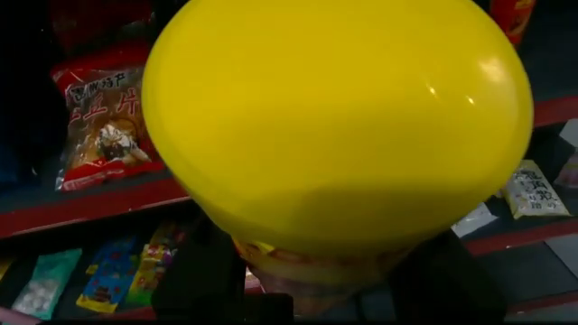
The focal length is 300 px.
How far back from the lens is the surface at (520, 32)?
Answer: 52.4 centimeters.
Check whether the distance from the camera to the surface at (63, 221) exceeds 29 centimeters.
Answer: Yes.
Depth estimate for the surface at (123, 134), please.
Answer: 49.0 centimeters.
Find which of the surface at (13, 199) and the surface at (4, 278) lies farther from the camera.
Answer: The surface at (4, 278).
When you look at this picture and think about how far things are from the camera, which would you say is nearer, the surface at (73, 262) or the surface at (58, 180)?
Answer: The surface at (58, 180).
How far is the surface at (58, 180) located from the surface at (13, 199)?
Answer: 9.4 centimeters.
